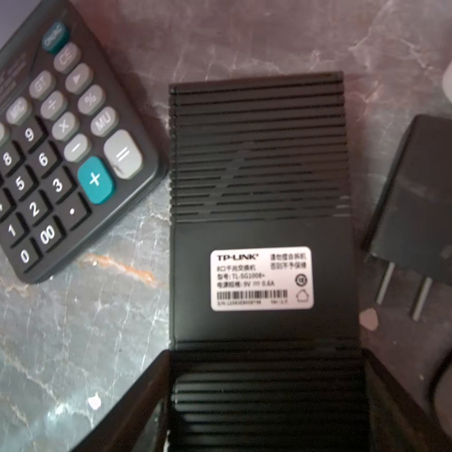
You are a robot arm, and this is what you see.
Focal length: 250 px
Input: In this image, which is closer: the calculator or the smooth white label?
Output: the smooth white label
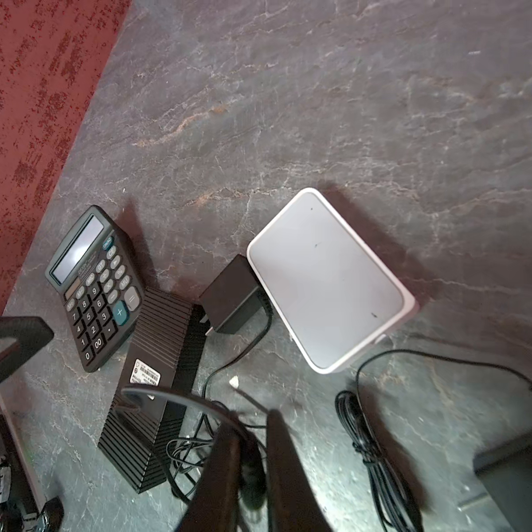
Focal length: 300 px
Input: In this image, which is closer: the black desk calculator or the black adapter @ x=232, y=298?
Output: the black adapter
